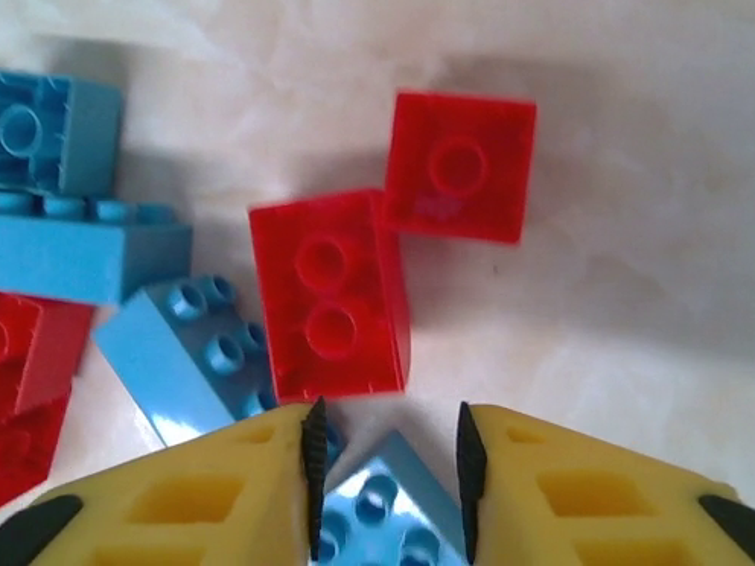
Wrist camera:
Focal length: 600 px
Measuring distance in pixels from the image's bottom edge, which of the red lego seen at column 460, row 154 or the blue two-by-two brick seen at column 191, row 361 is farther?
Answer:
the red lego
Say someone nudges the blue two-by-two brick seen at column 191, row 361 straight toward the middle of the picture. Would it slide right or left?
Answer:
right
To make the red lego seen at column 460, row 154's bounding box enclose the blue two-by-two brick seen at column 191, row 361 as well, do you extend it on the right or left side?
Answer:
left
